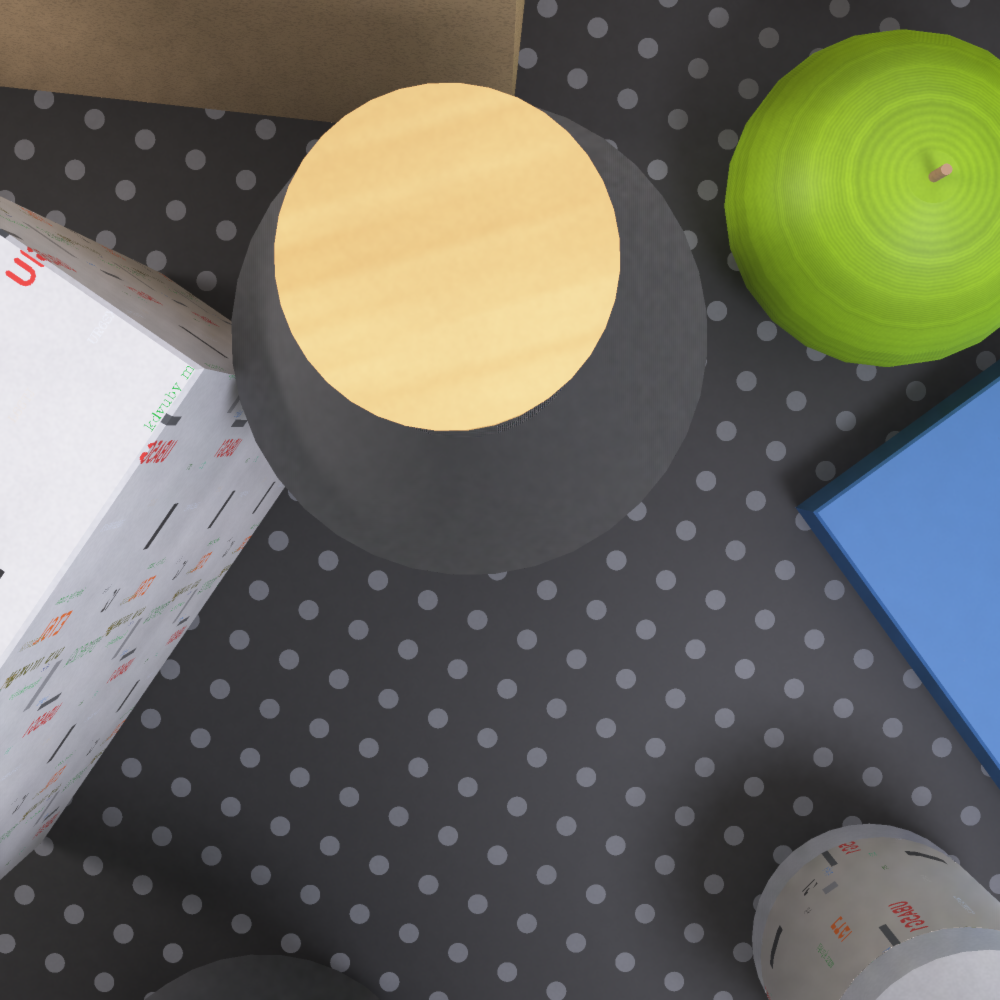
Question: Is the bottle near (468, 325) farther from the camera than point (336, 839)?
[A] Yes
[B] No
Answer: [B] No

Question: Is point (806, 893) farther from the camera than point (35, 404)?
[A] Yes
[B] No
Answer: [A] Yes

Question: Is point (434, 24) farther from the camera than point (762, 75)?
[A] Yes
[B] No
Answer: [B] No

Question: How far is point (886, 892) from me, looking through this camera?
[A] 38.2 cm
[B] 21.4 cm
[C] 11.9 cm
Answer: [A] 38.2 cm

